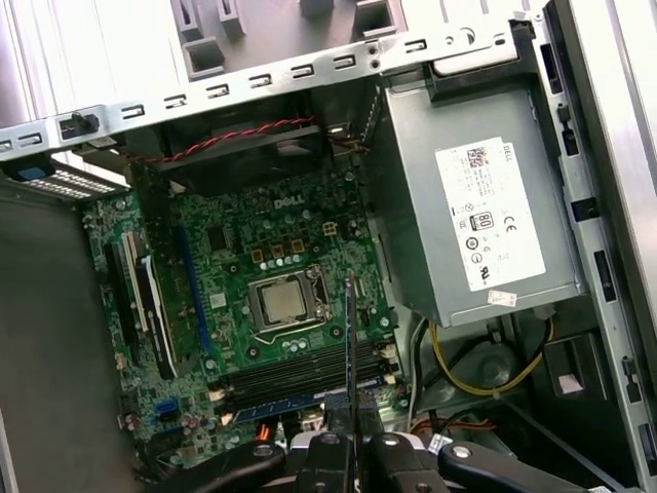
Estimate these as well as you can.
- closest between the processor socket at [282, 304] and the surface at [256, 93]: surface at [256, 93]
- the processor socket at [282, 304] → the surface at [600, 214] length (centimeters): 23.8
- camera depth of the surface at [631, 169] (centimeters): 20.2
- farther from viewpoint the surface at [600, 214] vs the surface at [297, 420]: surface at [297, 420]
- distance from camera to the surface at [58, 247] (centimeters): 32.1
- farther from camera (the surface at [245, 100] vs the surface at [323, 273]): surface at [323, 273]
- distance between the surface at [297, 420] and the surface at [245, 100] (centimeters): 25.6
